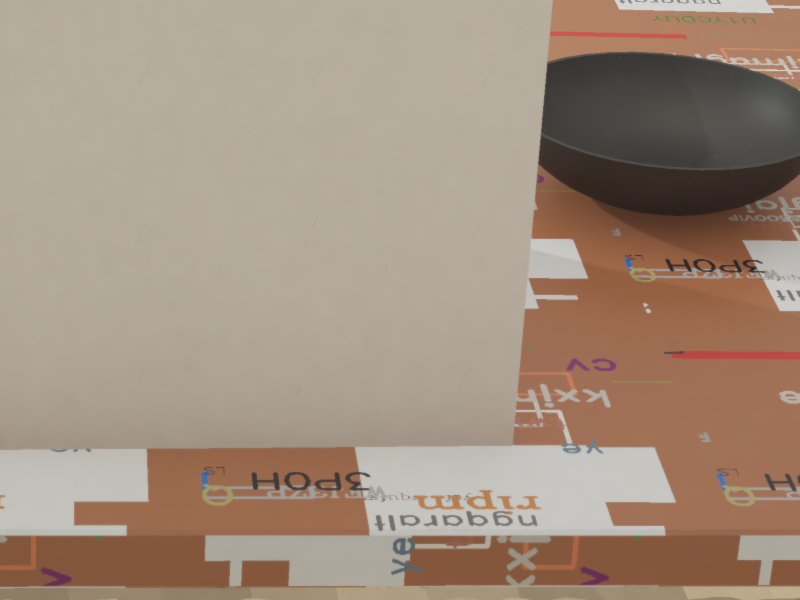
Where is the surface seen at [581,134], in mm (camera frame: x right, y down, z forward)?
(109, -99, 1567)

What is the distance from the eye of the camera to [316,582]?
3.813 feet

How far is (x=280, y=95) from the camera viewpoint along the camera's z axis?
1142mm

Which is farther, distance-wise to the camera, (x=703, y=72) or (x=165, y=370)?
(x=703, y=72)

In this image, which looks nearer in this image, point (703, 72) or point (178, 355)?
point (178, 355)

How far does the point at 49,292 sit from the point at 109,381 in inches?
2.07

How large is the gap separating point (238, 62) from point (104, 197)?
86mm

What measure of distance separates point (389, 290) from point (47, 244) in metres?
0.156

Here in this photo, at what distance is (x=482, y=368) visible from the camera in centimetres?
121.3

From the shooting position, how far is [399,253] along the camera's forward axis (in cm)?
118.2

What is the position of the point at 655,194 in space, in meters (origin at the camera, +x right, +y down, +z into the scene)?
(0.141, -0.058, 1.442)

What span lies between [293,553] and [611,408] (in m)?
0.201

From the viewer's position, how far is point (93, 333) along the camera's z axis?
3.872 ft

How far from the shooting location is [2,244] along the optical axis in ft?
3.791

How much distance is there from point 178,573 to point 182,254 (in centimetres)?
14.2

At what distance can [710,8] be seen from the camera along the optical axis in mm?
1831

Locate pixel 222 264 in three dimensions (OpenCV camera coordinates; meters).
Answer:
(-0.080, -0.016, 1.173)

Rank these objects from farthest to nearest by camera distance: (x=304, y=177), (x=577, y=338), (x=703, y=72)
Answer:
(x=703, y=72), (x=577, y=338), (x=304, y=177)

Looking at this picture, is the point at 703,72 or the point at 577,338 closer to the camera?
the point at 577,338

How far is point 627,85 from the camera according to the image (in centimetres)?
159.1

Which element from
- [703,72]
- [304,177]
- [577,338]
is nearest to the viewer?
[304,177]

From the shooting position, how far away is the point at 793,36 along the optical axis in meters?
1.788

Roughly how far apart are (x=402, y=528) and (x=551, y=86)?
47.8 cm
